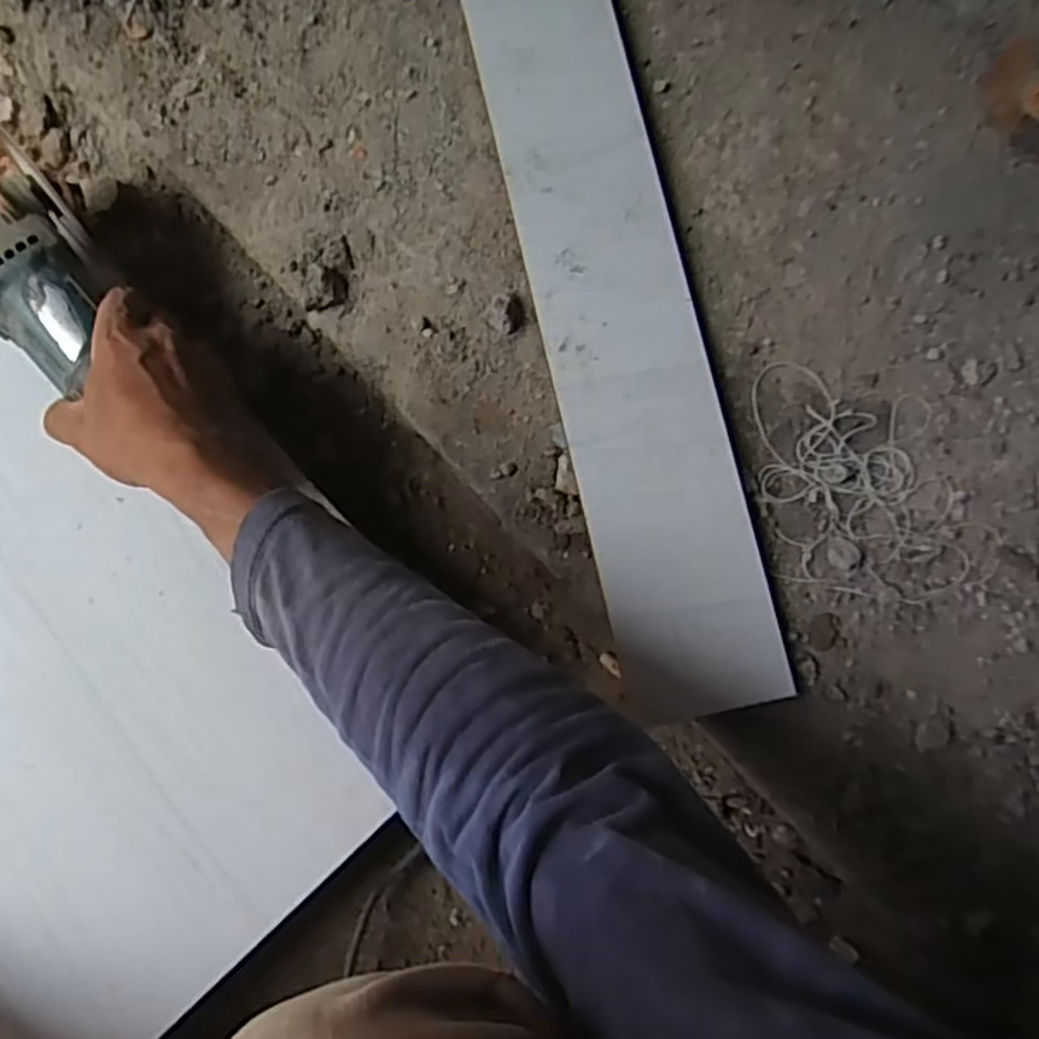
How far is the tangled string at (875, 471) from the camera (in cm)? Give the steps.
Edge pixels: (808, 368), (809, 587)
Actual span ≈ 13.7 cm
Apparent span = √((809 - 808)² + (587 - 368)²) = 219 px
Focal length ≈ 800 px
Depth = focal length × actual span / apparent span = 800 × 13.7 / 219 = 50.0 cm
